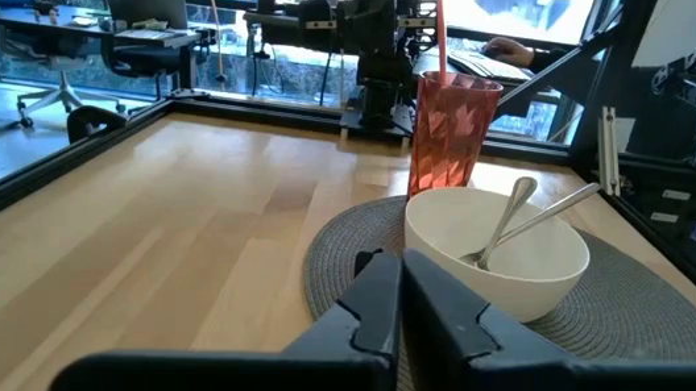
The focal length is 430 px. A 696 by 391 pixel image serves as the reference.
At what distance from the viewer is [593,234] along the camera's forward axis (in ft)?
1.70

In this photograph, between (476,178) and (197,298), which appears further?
(476,178)

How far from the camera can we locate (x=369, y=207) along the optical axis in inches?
20.06

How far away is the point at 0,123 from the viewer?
2.60 meters

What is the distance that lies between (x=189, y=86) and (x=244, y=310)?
1.98 metres

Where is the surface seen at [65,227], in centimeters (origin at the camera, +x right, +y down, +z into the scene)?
(-26.9, 3.0, 40.2)

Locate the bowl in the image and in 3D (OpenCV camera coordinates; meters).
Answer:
(501, 252), at (0.152, 0.056, 0.423)

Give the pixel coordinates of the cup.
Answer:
(452, 129)

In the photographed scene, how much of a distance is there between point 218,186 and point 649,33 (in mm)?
647

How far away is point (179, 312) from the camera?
1.051 ft

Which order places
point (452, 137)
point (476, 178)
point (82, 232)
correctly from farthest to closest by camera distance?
point (476, 178) → point (452, 137) → point (82, 232)

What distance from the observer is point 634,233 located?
1.736ft

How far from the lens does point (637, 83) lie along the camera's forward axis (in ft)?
2.13

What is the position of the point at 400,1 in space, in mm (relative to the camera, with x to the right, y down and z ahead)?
(76, -282, 617)

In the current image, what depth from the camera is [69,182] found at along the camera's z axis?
1.573 ft

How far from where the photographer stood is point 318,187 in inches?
21.49

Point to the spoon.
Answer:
(521, 194)

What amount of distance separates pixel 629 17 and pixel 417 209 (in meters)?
0.47

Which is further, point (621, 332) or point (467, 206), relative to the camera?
point (467, 206)

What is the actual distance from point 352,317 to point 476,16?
3219 mm
